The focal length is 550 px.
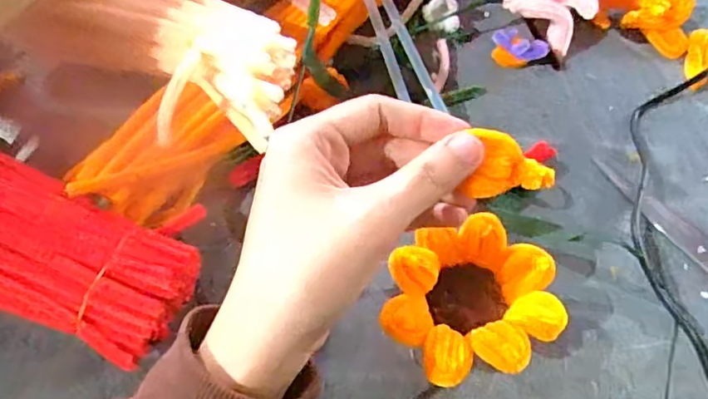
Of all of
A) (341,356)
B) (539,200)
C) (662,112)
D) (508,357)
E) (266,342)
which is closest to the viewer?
(266,342)

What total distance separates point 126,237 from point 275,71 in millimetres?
115

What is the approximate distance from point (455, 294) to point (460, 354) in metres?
0.037

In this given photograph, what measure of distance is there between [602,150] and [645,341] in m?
0.126

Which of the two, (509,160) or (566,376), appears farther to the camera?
(566,376)

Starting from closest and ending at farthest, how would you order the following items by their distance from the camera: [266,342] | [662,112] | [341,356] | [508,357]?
[266,342]
[508,357]
[341,356]
[662,112]

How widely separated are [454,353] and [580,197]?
141 millimetres

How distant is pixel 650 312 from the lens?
297 millimetres

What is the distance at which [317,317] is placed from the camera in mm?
198

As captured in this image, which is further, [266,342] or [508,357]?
[508,357]

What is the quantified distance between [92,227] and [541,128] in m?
0.277

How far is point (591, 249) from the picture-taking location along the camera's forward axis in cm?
31.8

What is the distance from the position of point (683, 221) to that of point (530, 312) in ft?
0.434

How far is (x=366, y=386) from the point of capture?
27.6 cm

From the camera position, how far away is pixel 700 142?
0.364 m

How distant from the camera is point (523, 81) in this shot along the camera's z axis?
0.395 meters

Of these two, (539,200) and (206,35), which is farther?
(539,200)

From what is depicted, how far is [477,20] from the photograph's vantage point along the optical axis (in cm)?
43.0

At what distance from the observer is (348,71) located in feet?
1.345

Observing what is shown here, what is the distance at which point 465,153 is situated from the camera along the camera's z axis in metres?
0.220

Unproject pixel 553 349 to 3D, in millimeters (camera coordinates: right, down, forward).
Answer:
(104, 78, 287)

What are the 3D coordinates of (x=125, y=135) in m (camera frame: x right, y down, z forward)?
(-0.127, -0.035, 0.308)

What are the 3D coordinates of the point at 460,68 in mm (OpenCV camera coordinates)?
(78, -96, 404)
